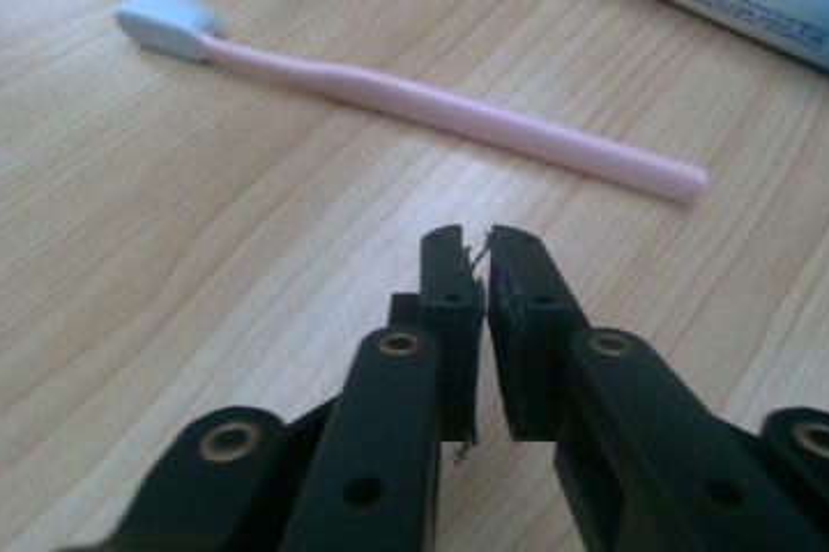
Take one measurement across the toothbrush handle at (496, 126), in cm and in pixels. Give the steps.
Real size ~ 16.2 cm
Edges: (198, 37), (703, 188)
Size in the image = sqrt((703 - 198)**2 + (188 - 37)**2) = 527 px
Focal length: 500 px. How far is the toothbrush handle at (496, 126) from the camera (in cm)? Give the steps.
Distance from the camera = focal length * real size / size in the image = 500 * 16.2 / 527 = 15.4 cm
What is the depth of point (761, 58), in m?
0.178
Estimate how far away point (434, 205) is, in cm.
14.9
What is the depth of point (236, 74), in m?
0.161
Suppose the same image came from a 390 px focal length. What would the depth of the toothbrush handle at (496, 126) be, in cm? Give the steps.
Distance from the camera = focal length * real size / size in the image = 390 * 16.2 / 527 = 12.0 cm
